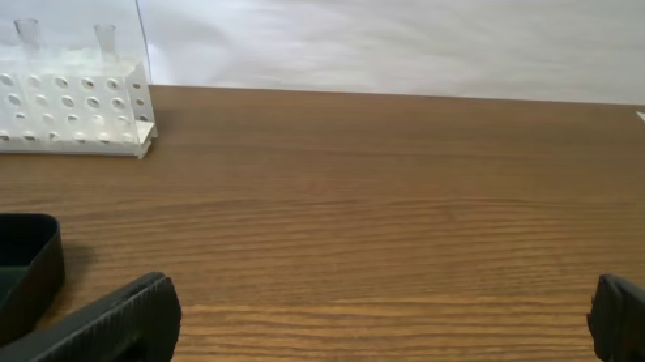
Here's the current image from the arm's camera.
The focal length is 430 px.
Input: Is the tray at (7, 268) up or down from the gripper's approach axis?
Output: The gripper should go down.
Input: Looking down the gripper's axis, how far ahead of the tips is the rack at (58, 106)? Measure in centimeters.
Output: Around 30 centimeters forward.
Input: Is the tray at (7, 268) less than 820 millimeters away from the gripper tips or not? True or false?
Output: True.
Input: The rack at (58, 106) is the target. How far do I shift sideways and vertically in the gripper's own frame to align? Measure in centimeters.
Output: Go 31 centimeters left and 6 centimeters down.
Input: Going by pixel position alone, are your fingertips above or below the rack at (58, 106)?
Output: The fingertips appear below the rack at (58, 106) in the image.
